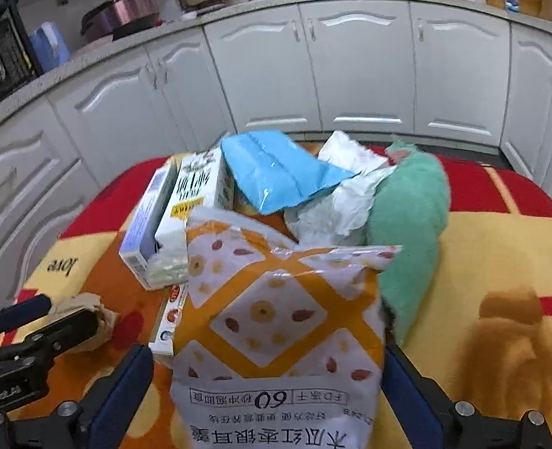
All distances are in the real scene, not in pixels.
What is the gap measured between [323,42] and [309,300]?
50.96 inches

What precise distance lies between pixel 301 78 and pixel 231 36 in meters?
0.387

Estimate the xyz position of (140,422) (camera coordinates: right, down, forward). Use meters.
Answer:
(-0.080, 0.113, 0.126)

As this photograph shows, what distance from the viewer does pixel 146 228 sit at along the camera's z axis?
7.49 inches

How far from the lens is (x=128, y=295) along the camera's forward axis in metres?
0.207

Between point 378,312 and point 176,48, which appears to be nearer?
point 378,312

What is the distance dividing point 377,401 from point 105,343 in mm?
187

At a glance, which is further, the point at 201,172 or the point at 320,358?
the point at 201,172

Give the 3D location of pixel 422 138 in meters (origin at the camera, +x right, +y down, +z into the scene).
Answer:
(0.708, -0.439, 1.237)

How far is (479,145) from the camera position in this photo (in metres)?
1.132

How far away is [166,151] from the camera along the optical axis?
0.991 meters

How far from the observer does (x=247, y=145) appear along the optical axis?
0.781 ft

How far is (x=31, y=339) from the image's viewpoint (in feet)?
0.335

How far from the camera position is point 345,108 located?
49.90 inches

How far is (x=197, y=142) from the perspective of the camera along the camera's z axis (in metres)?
1.188

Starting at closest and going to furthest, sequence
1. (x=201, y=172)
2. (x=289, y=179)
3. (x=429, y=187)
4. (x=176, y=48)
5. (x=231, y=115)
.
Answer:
(x=429, y=187) → (x=289, y=179) → (x=201, y=172) → (x=176, y=48) → (x=231, y=115)

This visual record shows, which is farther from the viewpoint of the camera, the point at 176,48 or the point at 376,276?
the point at 176,48

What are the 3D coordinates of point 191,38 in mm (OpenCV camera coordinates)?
(-352, -840, 1049)

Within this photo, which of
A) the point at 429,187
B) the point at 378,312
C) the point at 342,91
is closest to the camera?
the point at 378,312

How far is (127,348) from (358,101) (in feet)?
4.391

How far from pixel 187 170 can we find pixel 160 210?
0.175ft

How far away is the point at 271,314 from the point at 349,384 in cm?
4.0

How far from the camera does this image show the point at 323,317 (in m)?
0.089
